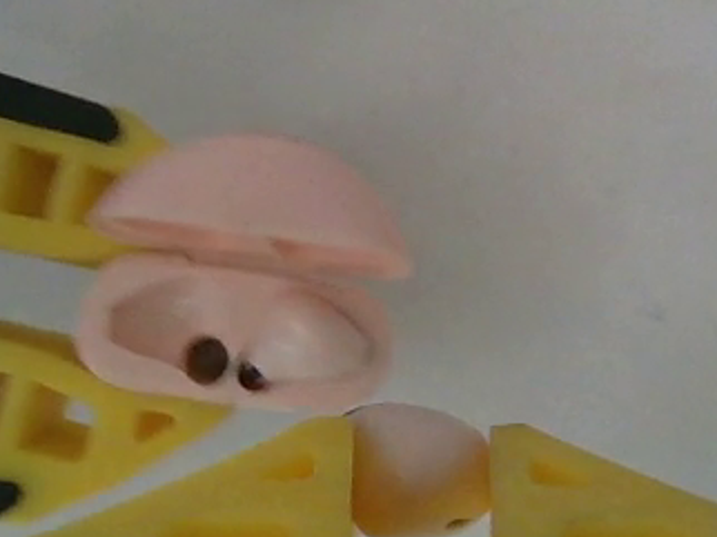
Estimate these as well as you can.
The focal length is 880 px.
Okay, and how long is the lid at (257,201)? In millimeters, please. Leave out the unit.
40

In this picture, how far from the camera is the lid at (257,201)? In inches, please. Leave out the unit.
4.8

